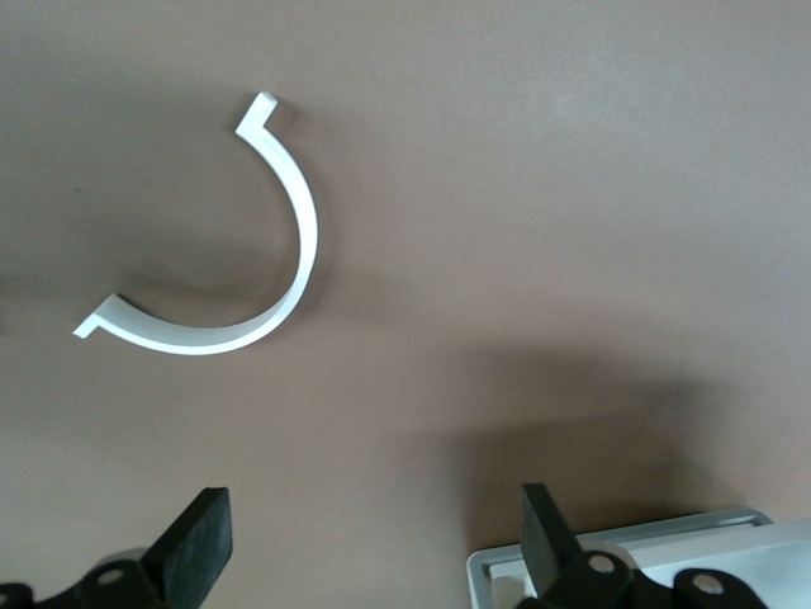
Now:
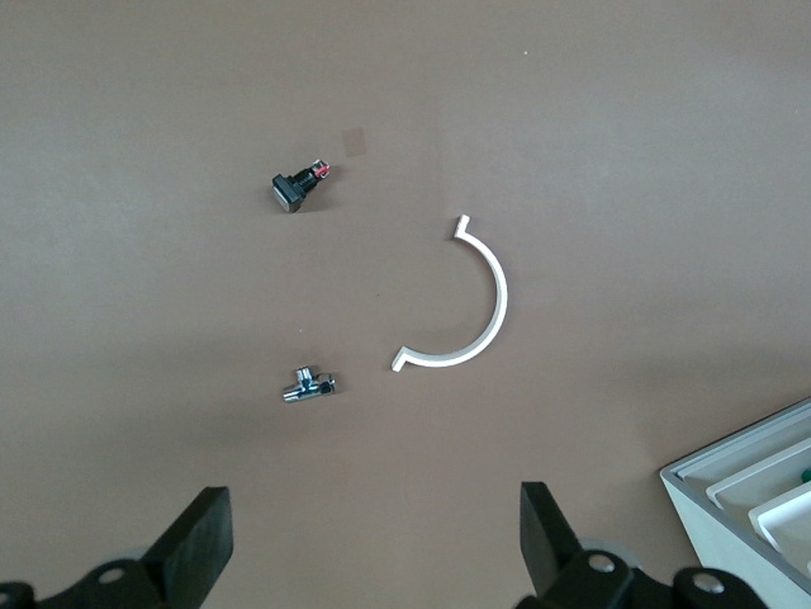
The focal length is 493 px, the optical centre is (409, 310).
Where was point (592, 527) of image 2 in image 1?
[359, 592]
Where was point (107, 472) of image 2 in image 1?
out of view
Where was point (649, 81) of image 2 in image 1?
out of view
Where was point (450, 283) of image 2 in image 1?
[221, 213]
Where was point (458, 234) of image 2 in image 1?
[243, 128]
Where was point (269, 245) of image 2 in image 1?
out of view
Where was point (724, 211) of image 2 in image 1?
[716, 244]
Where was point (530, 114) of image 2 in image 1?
out of view
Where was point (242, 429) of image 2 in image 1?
out of view
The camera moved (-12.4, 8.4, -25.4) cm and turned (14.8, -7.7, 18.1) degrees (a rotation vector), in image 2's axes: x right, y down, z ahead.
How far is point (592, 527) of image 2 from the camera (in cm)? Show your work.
In image 1: (359, 592)
Lens distortion: small
Without the rotation = (359, 592) rotated by (-14.8, 7.7, -18.1) degrees = (555, 788)
Disparity in y = 788 - 527 = 261 px
Pixels from centre = 788 - 310 = 478 px
Depth = (focal length × move down - pixels from centre × move ahead) / disparity = (493 × 8.4 - 478 × (-25.4)) / 261 = (4141.2 - (-12141.2)) / 261 = 16282.4 / 261 = 62.4 cm
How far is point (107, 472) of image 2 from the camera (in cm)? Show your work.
In image 1: out of view, so can't triangulate
Depth by eye ≈ 59.1 cm
